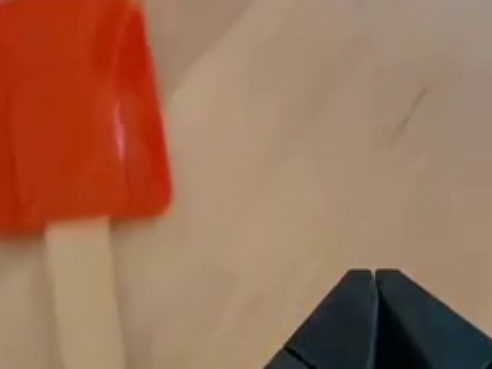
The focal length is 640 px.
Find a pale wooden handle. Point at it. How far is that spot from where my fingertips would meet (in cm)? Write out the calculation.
Where the fingertips would meet: pixel (369, 297), depth ≈ 11.0 cm
Pale wooden handle: pixel (78, 239), depth ≈ 21.1 cm
Forward = object depth - fingertip depth = 21.1 - 11.0 = 10.1 cm
Right of the fingertips ≈ -8.7 cm
Down from the fingertips ≈ -0.1 cm
Distance = √(forward² + right² + down²) = √(10.1² + (-8.7)² + (-0.1)²) = 13.3 cm
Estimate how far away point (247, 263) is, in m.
0.224
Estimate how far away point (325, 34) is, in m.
0.261
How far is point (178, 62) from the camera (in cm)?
24.0
